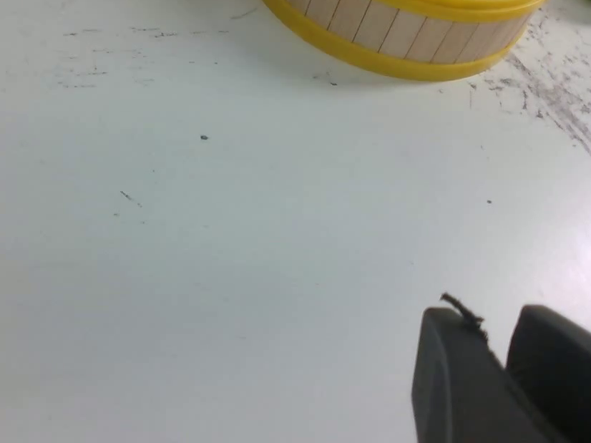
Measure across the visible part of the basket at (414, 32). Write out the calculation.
Real size ≈ 18.1 cm
Opposite edges: (265, 4), (541, 4)
Apparent size = 541 - 265 = 276 px
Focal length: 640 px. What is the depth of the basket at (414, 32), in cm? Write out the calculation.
Distance from the camera = focal length · real size / apparent size = 640 · 18.1 / 276 = 42.0 cm
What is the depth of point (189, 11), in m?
0.43
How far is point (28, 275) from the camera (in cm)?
30.5
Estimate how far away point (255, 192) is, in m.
0.36
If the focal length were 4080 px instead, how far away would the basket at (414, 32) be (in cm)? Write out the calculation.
Distance from the camera = focal length · real size / apparent size = 4080 · 18.1 / 276 = 267.6 cm
